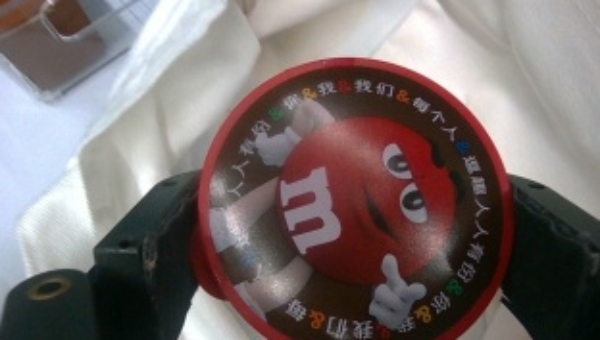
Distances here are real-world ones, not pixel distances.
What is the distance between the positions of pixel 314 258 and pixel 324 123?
0.027 meters

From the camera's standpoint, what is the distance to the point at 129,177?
0.180m

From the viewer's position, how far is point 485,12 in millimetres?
199

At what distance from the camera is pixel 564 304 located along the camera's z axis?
70 mm

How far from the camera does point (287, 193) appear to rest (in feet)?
0.271

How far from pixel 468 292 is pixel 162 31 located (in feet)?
0.506

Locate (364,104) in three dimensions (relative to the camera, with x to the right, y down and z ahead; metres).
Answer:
(0.013, -0.013, 0.086)

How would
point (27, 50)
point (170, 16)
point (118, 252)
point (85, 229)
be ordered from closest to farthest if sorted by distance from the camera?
point (118, 252) < point (85, 229) < point (170, 16) < point (27, 50)

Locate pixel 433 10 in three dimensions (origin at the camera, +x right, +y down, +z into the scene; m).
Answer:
(0.076, -0.091, 0.238)

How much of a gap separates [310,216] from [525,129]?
0.593 feet

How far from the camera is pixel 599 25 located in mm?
151

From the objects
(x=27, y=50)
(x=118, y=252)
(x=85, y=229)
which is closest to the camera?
(x=118, y=252)

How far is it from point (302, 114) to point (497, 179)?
41mm

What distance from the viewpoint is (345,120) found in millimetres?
85

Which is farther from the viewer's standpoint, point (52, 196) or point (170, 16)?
point (170, 16)

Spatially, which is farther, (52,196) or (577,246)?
(52,196)

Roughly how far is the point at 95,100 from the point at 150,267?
230mm

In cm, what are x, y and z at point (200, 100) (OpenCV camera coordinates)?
(-4.6, -3.2, 19.6)

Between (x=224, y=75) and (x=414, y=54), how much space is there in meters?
0.117

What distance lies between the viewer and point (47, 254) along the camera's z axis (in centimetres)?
13.4

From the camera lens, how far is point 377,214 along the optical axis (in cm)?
8.2

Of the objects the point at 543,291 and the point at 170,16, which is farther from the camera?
the point at 170,16

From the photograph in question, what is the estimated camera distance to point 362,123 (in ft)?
0.279
